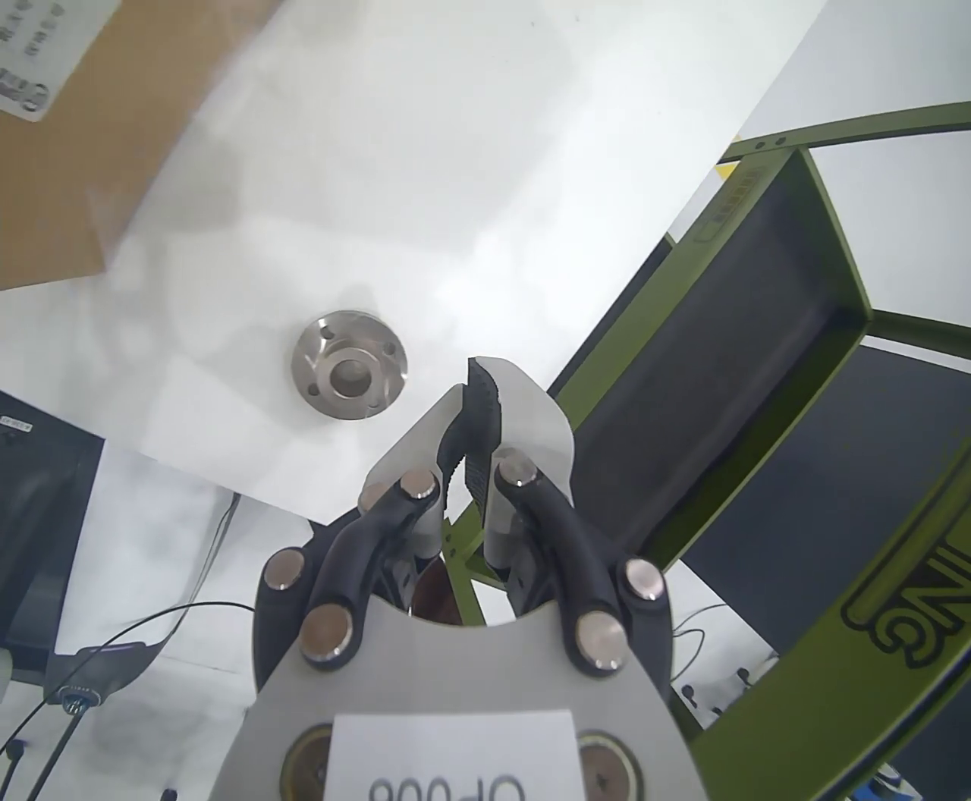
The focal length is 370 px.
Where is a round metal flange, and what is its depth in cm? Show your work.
Location: (349, 365)
Endpoints: (308, 325), (388, 405)
Apparent span = √((388 - 308)² + (405 - 325)²) = 113 px
True span ≈ 5.4 cm
Depth = focal length × true span / apparent span = 370 × 5.4 / 113 = 17.7 cm
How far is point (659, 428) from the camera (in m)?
0.533
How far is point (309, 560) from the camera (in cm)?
7.4
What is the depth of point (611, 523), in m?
0.582
